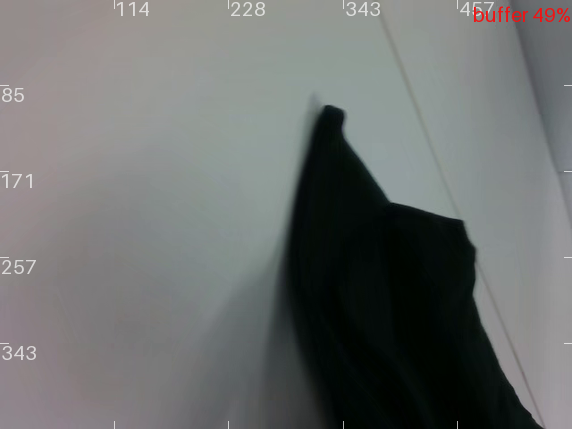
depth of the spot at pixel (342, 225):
9.9 inches
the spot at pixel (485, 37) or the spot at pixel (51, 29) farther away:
the spot at pixel (485, 37)
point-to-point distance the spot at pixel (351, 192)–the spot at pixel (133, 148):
5.2 inches
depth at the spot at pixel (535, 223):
28.6 inches
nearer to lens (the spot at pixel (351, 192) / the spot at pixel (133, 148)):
the spot at pixel (133, 148)
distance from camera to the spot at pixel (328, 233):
9.5 inches
